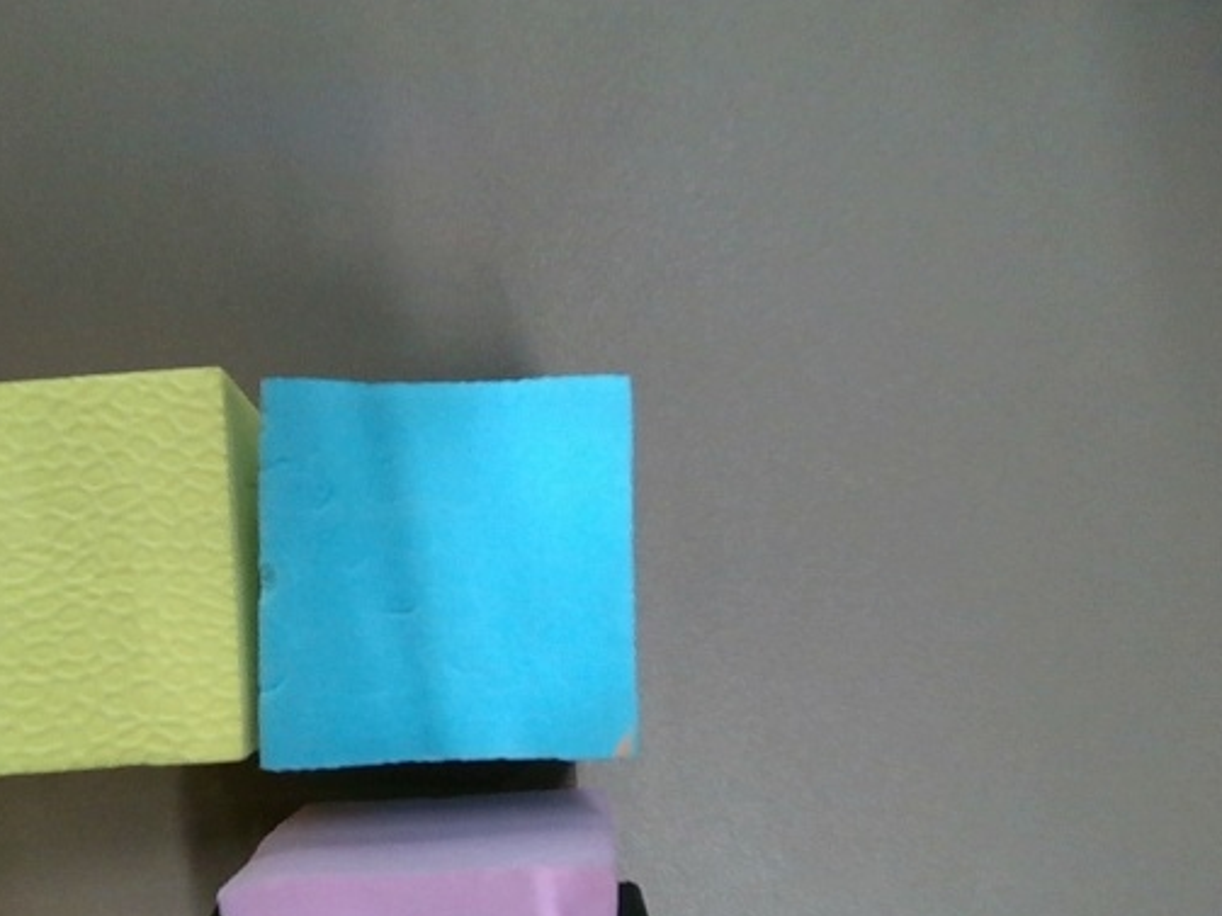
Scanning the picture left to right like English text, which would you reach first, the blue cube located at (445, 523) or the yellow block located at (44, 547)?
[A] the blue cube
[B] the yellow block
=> B
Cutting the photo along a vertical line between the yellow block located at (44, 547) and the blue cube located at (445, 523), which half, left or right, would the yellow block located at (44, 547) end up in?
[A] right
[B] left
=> B
